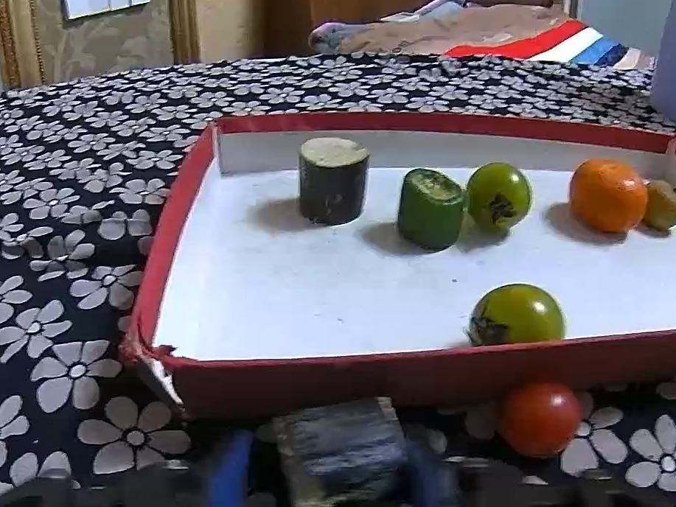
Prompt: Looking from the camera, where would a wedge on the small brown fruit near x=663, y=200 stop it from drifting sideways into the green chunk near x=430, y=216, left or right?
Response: left

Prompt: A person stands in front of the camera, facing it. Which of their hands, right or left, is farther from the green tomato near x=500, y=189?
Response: right

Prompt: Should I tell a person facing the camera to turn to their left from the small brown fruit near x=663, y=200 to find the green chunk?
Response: no

